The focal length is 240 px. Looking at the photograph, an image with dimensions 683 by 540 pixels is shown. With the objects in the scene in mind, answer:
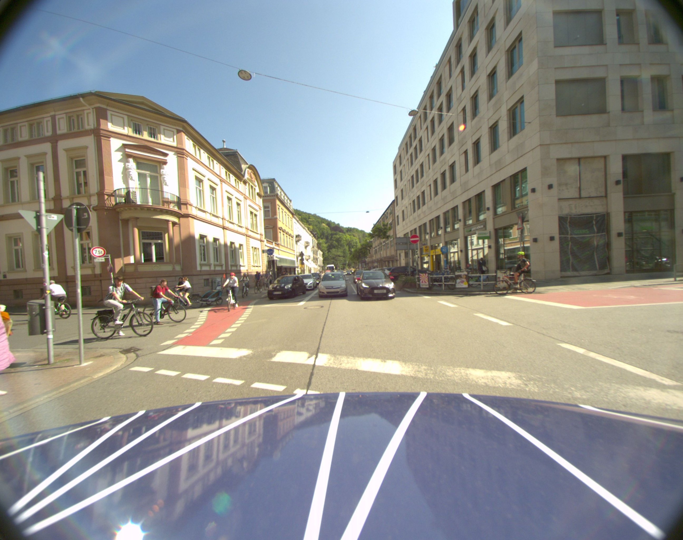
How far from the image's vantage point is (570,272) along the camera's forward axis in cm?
1559

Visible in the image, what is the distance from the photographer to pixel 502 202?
19.1 meters

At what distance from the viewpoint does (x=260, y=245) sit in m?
31.0

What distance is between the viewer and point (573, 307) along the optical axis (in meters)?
8.09

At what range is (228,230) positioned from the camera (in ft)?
72.5

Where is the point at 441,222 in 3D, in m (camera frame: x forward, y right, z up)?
(30.82, 12.70, 6.40)

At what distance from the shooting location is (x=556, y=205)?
1527 cm

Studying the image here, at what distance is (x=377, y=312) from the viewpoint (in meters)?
8.84

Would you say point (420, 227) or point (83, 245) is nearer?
point (83, 245)

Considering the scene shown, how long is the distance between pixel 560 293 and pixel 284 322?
12934 mm

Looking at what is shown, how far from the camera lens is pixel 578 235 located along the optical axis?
15.6 meters

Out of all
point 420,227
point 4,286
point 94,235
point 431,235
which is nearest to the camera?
point 94,235

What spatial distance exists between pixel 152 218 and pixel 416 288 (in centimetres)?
1666

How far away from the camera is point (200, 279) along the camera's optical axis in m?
17.4

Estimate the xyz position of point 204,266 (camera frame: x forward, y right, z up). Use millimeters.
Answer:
(18139, -10471, 457)

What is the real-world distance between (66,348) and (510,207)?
24610mm

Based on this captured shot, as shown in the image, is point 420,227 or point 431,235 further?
point 420,227

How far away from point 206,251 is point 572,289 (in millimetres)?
23532

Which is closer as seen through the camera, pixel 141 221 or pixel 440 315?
pixel 440 315

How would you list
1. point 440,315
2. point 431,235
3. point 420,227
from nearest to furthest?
point 440,315
point 431,235
point 420,227

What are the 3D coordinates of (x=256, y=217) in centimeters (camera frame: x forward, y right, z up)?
(3055, -1103, 703)

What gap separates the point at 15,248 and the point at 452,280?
27.3 m

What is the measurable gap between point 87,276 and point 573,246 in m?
30.1
